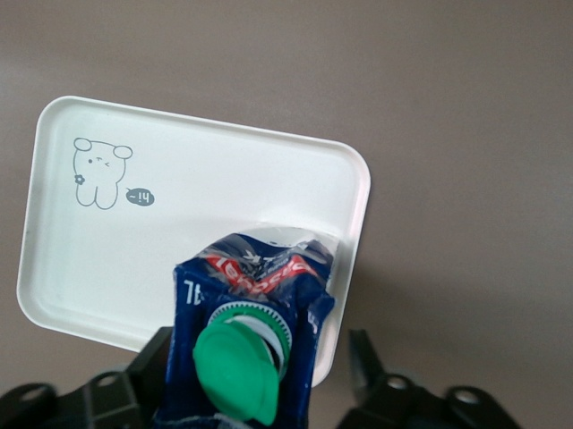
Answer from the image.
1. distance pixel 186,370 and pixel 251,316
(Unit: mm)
30 mm
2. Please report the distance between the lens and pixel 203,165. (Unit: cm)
30.6 cm
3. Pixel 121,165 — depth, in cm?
31.4 cm
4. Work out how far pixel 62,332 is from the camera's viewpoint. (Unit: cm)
33.4 cm
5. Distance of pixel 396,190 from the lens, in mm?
292 mm
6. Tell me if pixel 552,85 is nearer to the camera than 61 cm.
Yes
